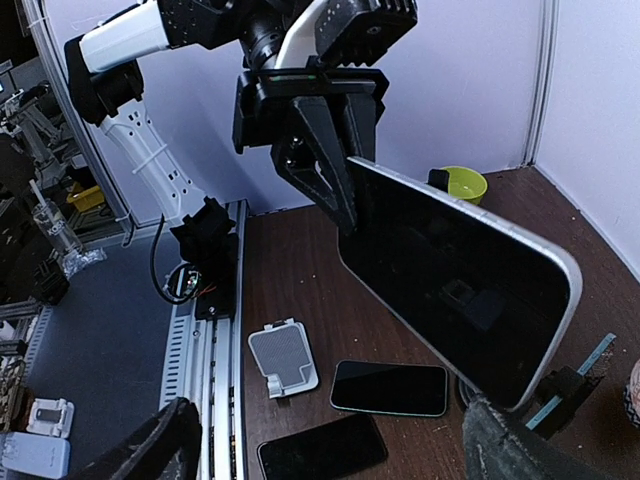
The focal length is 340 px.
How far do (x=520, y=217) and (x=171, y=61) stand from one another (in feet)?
2.42

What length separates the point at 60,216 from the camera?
61.3 centimetres

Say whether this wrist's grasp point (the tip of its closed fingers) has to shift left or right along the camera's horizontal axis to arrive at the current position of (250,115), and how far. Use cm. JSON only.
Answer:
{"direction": "left", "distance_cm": 4.6}

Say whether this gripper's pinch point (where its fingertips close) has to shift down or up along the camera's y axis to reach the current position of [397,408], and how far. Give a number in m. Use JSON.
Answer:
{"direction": "down", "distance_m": 0.157}

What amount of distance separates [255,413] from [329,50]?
420 millimetres

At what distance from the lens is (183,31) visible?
9.11 inches

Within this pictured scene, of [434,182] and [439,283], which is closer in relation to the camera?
[439,283]

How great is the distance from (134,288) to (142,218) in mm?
208

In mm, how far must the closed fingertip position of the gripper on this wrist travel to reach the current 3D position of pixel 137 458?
56

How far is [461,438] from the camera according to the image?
0.34 metres

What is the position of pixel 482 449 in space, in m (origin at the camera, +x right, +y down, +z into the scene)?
(0.045, 0.060, 0.076)

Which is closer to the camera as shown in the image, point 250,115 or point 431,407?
point 250,115

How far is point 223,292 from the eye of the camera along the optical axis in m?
0.55

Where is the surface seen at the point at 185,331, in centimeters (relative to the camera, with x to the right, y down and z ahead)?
(-22.6, 15.3, 50.7)

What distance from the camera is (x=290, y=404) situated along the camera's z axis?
1.332ft

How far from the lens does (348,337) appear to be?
1.548ft

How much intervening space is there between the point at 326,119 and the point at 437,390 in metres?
0.36

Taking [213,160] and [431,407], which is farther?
[213,160]

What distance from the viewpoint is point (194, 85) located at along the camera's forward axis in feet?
1.87

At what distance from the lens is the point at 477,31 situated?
0.56 m

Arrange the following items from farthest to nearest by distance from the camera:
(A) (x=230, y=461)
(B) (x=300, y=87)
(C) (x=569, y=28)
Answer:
1. (C) (x=569, y=28)
2. (A) (x=230, y=461)
3. (B) (x=300, y=87)

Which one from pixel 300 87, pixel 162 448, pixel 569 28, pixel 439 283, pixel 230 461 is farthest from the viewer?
pixel 569 28

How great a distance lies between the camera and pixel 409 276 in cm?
15.3

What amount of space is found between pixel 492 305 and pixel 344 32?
13.0cm

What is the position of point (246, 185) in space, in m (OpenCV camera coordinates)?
(-0.173, -0.115, 0.734)

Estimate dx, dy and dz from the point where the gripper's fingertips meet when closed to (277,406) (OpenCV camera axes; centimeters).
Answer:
(-6.4, 16.8, 31.4)

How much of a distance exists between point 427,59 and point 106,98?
576 millimetres
